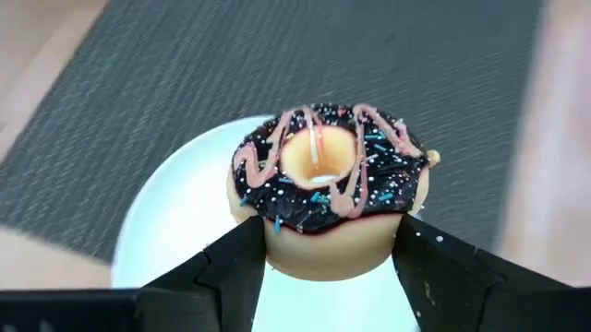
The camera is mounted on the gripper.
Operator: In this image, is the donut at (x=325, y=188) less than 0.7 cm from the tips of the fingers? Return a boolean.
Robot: False
